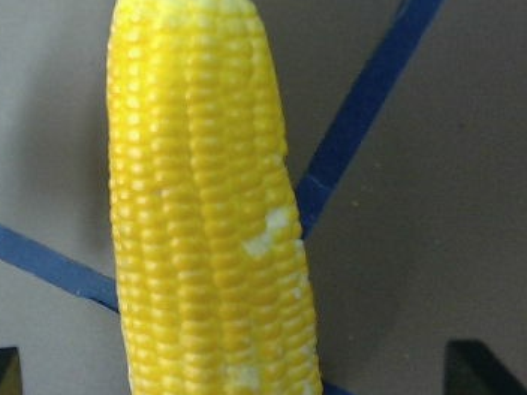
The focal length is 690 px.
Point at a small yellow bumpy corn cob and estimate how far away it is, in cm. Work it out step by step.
Location: (214, 288)
Opposite edges: (109, 178), (283, 158)
Apparent size = sqrt((283 - 109)^2 + (178 - 158)^2) = 175 px
Physical size: about 4.2 cm
Distance = focal length * physical size / apparent size = 690 * 4.2 / 175 = 16.6 cm
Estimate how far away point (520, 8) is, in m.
0.189
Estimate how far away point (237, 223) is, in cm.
15.6
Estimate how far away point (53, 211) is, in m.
0.204
